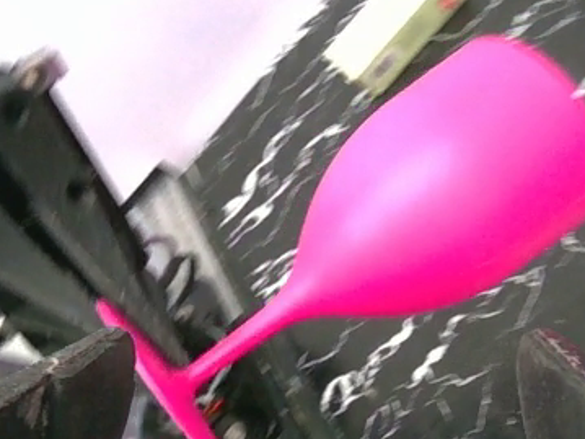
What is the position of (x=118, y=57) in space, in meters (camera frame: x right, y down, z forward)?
(-0.172, -0.161, 0.738)

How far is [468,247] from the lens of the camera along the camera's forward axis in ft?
0.742

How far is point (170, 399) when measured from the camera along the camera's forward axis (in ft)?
0.714

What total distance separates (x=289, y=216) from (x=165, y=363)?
0.398 metres

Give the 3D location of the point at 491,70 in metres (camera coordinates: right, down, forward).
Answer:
(0.069, -0.051, 0.240)

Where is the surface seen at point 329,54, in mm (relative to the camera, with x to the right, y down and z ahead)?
(35, -143, 628)

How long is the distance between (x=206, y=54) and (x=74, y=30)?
132 millimetres

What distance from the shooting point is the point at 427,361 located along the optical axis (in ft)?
1.508

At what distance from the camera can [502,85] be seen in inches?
9.24

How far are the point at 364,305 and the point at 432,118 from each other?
0.067m

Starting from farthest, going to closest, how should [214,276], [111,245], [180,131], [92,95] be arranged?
[180,131], [92,95], [214,276], [111,245]

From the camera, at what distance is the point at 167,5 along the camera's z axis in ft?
2.387

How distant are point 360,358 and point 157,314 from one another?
27.9 centimetres

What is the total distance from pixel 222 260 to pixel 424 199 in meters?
0.460

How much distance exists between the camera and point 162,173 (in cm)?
81.8

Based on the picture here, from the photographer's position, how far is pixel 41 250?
0.805 feet

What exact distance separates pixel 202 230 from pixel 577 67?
387 mm

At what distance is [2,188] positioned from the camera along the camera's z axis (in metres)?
0.245

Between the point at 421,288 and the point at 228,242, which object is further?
the point at 228,242

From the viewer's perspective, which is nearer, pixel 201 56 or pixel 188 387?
pixel 188 387

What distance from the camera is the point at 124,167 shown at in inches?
31.72

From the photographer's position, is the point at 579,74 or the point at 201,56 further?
the point at 201,56

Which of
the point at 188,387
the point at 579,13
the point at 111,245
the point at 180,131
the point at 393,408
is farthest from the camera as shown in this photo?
the point at 180,131
